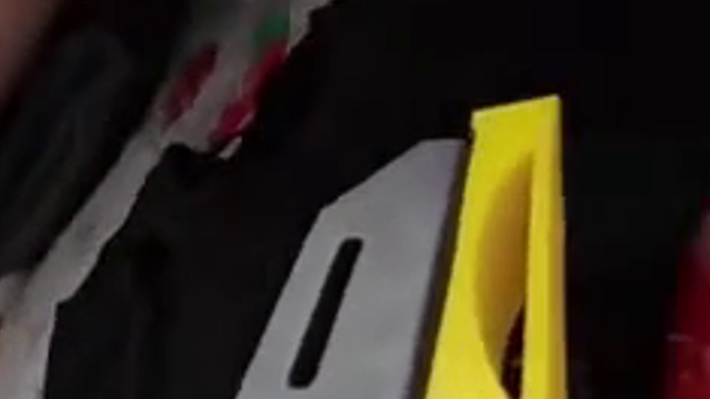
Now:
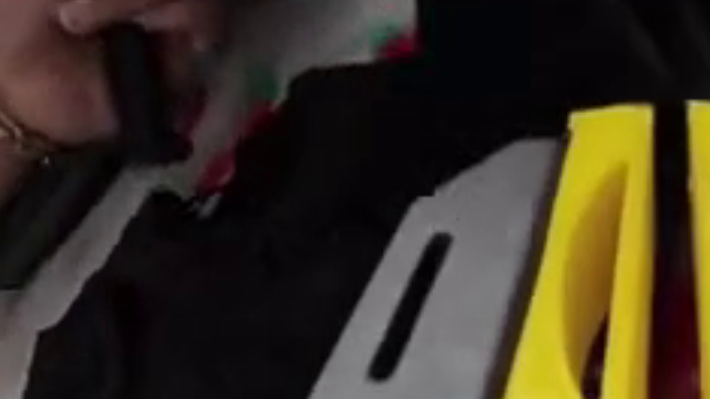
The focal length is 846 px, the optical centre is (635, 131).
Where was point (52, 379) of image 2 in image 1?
[74, 349]
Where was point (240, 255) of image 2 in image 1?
[270, 187]
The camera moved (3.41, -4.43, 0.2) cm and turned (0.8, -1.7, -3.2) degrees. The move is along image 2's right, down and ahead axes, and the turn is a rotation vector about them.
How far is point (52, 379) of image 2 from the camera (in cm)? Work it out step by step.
Match in image 1: (74, 349)
Lens distortion: too large to triangulate
Estimated depth ≈ 54.0 cm
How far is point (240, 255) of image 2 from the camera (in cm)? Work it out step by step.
Match in image 1: (270, 187)
Lens distortion: too large to triangulate
Estimated depth ≈ 45.5 cm
